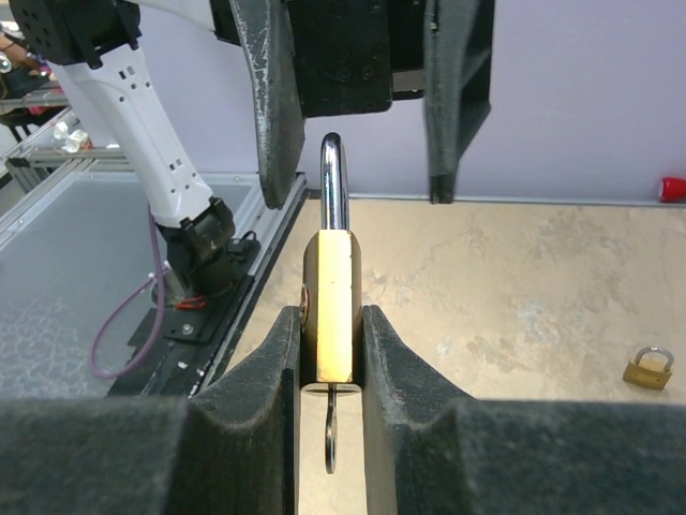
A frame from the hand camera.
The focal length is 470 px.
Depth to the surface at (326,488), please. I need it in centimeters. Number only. 44.8
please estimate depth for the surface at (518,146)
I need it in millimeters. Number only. 733
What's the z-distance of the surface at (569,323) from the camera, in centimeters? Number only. 55.2
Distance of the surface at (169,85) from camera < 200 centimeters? yes
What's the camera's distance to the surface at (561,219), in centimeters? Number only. 68.9
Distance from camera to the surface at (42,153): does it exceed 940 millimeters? yes
